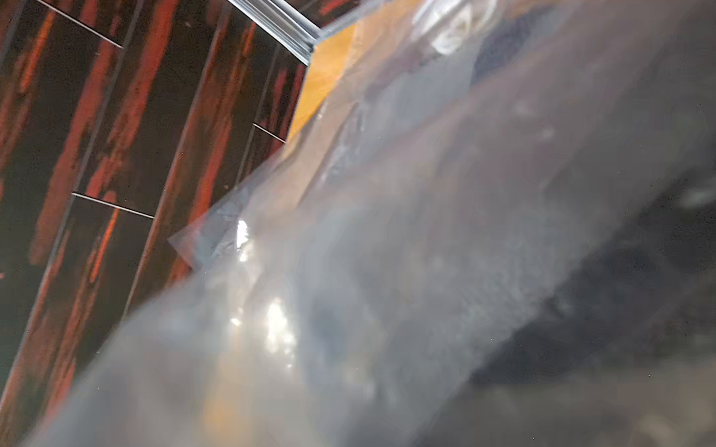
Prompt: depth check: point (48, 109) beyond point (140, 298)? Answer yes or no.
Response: No.

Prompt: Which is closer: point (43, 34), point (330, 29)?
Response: Point (43, 34).

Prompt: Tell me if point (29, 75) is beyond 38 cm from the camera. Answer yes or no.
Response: Yes.

